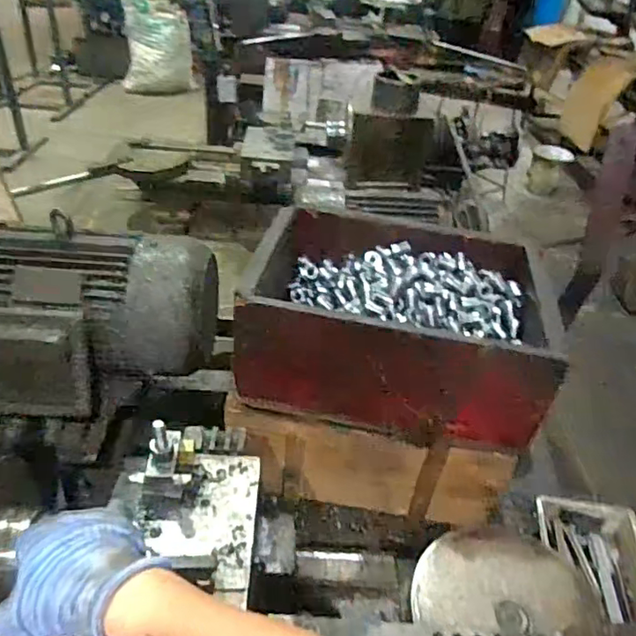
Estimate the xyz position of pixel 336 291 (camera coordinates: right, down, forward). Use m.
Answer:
(0.024, -0.035, 0.734)

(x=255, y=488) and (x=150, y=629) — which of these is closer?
(x=150, y=629)

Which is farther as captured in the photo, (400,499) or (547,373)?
(400,499)

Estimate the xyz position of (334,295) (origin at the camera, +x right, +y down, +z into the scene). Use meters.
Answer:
(0.021, -0.029, 0.731)

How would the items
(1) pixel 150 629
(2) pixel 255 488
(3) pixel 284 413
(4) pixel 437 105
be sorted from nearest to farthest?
(1) pixel 150 629
(2) pixel 255 488
(3) pixel 284 413
(4) pixel 437 105

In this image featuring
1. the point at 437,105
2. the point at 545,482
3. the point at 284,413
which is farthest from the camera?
the point at 437,105

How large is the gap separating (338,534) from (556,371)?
362 millimetres

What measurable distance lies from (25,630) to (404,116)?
3.926ft

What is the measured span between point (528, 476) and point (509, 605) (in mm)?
344

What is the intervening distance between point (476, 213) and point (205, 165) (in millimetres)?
688

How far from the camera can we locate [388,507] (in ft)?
2.45

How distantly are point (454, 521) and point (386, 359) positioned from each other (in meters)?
0.28

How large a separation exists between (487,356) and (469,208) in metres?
0.52

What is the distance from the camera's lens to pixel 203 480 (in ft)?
1.82

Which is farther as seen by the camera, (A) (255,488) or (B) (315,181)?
(B) (315,181)

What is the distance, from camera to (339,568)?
57.2 centimetres

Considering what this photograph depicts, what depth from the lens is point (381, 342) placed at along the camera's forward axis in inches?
24.14

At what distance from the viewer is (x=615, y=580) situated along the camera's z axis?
68.6 cm

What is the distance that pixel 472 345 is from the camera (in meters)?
0.57

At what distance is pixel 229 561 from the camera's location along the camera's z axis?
0.49 meters

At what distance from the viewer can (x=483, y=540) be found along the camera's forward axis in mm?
585

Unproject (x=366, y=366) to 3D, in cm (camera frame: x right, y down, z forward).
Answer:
(5.5, 5.6, 63.5)

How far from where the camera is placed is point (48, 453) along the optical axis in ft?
2.30
